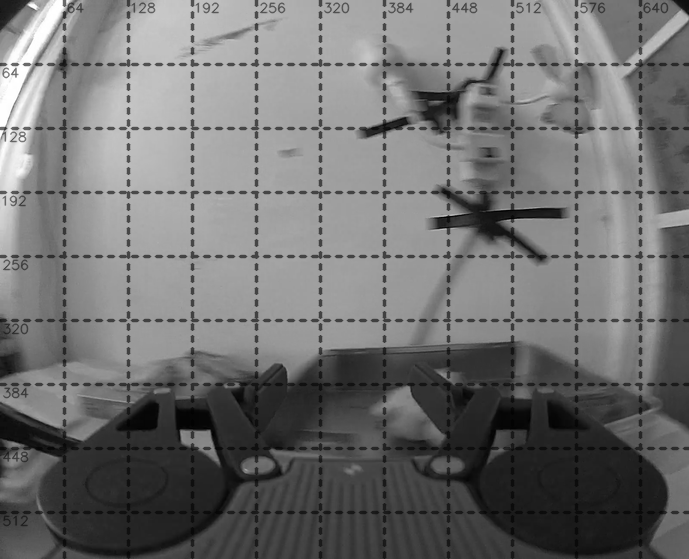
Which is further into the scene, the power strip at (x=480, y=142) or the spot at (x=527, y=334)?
the spot at (x=527, y=334)

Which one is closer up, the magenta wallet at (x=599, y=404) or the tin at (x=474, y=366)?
the magenta wallet

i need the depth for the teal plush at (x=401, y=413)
26.5 centimetres

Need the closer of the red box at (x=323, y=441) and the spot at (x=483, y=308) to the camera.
the red box at (x=323, y=441)

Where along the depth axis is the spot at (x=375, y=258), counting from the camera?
45.8 centimetres

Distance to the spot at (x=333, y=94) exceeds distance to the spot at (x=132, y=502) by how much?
40.6 centimetres

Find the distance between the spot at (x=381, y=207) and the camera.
45.1 centimetres

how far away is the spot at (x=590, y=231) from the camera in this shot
41.0 centimetres

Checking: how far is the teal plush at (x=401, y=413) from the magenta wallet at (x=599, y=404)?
16.5 centimetres

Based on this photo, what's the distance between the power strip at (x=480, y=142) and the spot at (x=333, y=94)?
24.9 centimetres

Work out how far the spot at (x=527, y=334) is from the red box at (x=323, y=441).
35.6 centimetres

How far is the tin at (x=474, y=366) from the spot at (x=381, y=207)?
26.3 centimetres

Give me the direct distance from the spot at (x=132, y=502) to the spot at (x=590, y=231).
58.4 centimetres

